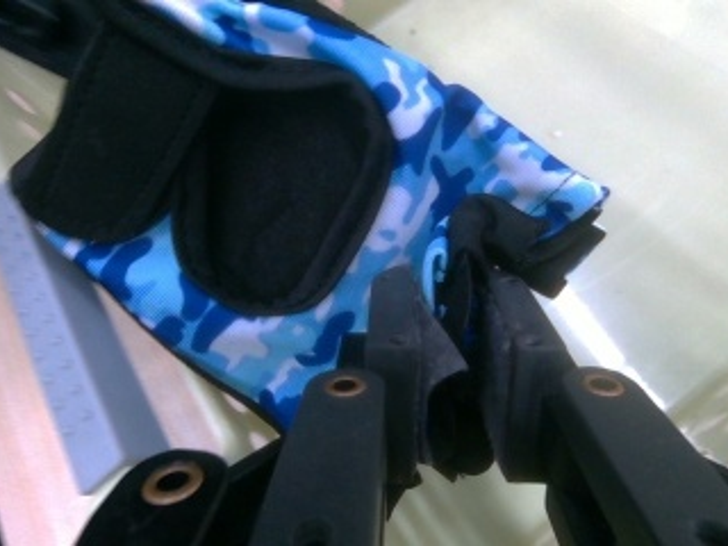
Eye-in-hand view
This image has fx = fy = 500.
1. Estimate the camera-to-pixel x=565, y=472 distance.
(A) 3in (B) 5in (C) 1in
A
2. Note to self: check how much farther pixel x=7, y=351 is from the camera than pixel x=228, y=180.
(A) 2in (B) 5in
B
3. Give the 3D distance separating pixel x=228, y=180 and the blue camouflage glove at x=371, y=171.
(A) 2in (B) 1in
B
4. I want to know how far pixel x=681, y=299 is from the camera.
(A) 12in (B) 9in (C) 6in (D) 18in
C
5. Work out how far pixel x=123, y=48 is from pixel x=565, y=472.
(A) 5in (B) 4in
B
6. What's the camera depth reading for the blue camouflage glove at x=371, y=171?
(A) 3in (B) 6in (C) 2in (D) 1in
A
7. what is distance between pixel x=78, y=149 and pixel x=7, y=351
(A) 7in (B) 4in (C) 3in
A
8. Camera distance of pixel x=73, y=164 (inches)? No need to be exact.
3in.
